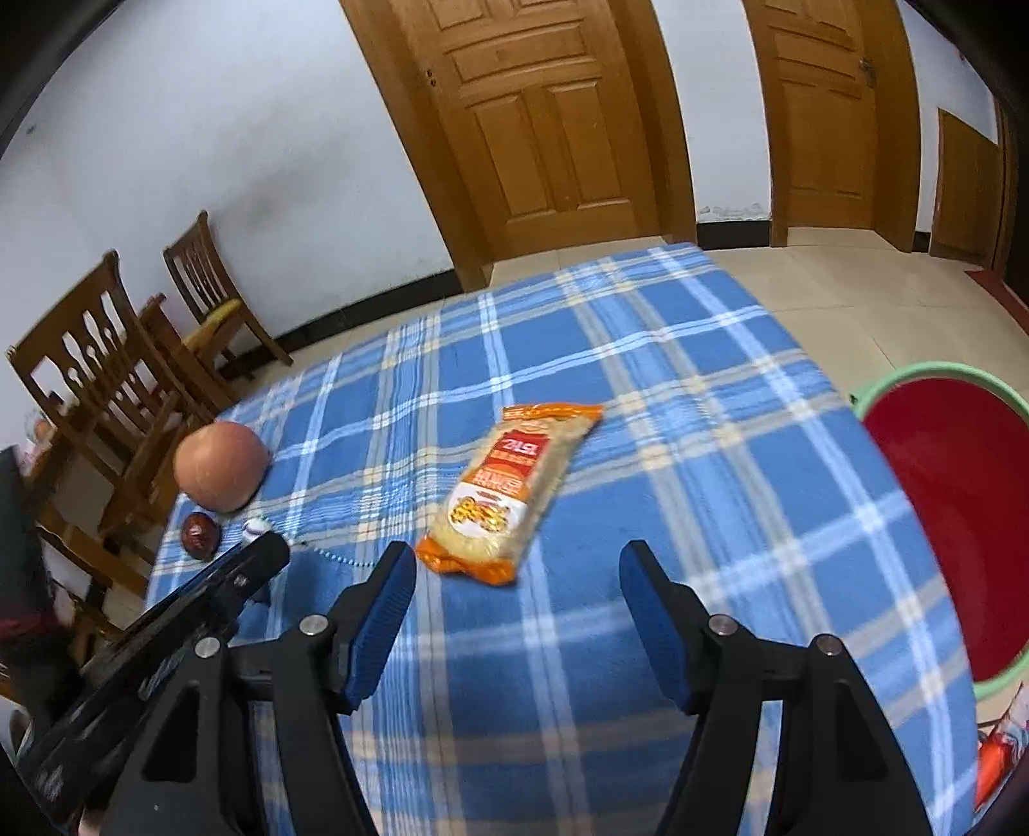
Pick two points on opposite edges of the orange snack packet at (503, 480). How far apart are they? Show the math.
Real span ≈ 4.1 cm
Edge pixels: (470, 462), (549, 505)
Span in pixels = √((549 − 470)² + (505 − 462)²) = 90 px
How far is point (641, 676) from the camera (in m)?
0.12
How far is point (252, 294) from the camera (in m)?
1.48
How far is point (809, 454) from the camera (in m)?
0.15
